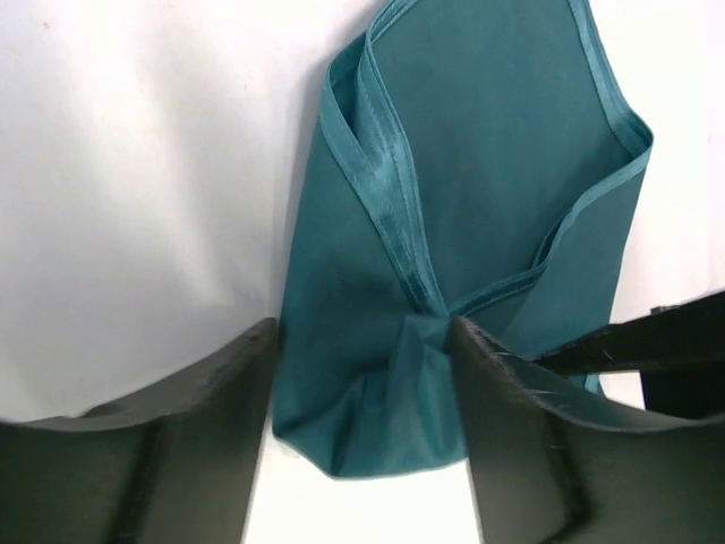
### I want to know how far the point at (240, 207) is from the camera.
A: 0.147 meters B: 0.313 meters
A: 0.147 meters

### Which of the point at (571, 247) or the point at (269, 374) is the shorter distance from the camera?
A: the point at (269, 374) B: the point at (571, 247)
A: the point at (269, 374)

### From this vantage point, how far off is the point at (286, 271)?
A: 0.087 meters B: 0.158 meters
B: 0.158 meters

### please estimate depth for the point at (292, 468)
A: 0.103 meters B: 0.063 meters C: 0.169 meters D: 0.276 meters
C: 0.169 meters

